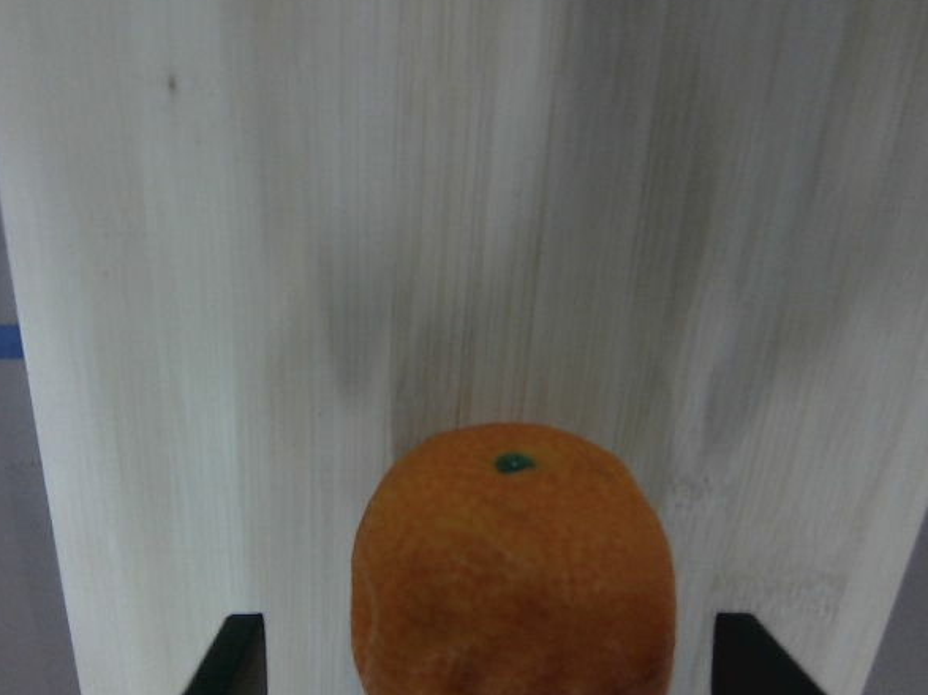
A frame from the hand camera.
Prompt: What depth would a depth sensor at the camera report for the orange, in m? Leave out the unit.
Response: 0.133

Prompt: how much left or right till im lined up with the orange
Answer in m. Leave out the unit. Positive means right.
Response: 0.003

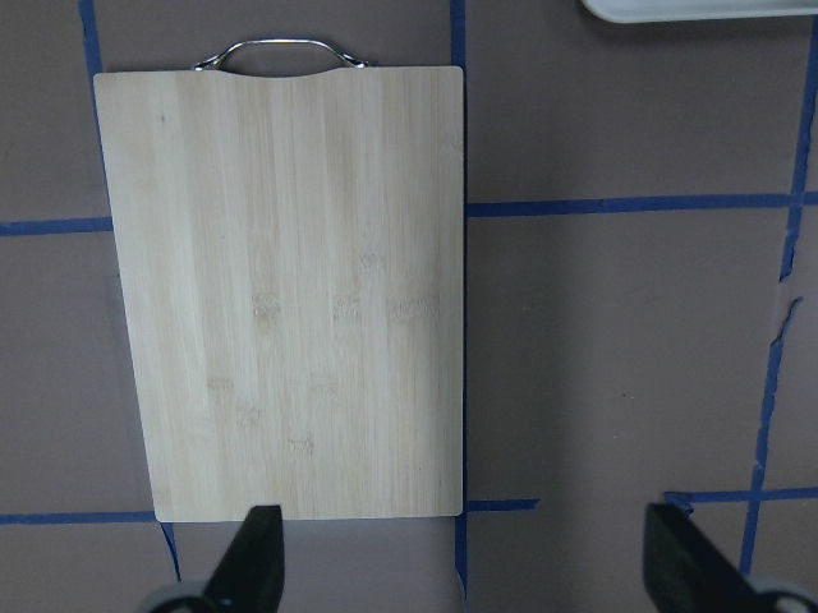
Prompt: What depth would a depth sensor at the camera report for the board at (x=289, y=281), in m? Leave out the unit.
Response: 0.418

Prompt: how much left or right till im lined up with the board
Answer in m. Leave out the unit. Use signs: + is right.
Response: -0.101

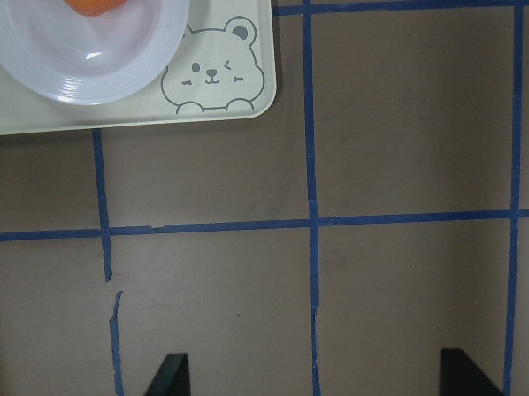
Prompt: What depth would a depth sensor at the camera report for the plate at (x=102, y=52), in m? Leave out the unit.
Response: 0.454

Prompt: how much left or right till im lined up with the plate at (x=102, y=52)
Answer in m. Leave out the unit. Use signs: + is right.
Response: -0.211

